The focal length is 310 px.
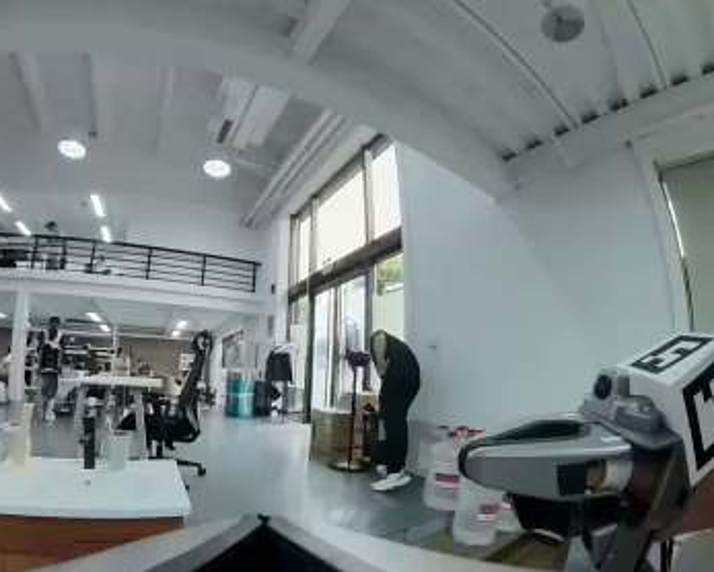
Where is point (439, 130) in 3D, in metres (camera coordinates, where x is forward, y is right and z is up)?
(2.108, 0.561, 1.015)

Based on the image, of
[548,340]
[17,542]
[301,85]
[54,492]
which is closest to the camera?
[17,542]

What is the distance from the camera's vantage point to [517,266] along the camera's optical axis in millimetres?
2489

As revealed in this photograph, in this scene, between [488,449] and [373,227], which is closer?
[488,449]

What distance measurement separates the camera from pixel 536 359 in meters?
2.209

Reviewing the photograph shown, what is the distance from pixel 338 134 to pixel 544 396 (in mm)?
4239

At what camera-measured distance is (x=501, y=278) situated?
2583mm

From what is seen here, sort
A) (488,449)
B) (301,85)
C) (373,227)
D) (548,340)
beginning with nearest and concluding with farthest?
(488,449), (301,85), (548,340), (373,227)

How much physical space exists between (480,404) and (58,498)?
269.1cm

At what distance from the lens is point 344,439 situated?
2.966m

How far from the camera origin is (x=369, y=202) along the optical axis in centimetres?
456.1

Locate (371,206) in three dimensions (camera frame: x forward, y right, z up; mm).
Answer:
(4539, 215, 1095)

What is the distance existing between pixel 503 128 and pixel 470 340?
1.625 meters

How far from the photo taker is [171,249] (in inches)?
212.98

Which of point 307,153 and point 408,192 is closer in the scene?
point 408,192

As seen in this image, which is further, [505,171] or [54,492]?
[505,171]

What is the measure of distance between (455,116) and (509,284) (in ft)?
4.158

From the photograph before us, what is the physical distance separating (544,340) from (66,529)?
2722mm

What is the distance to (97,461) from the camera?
0.650 metres

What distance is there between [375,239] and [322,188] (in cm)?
207.6

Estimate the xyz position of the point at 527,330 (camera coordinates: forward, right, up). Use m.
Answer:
(2.314, 1.273, -0.270)

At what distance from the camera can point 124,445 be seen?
68.9cm

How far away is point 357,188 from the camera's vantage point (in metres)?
4.924
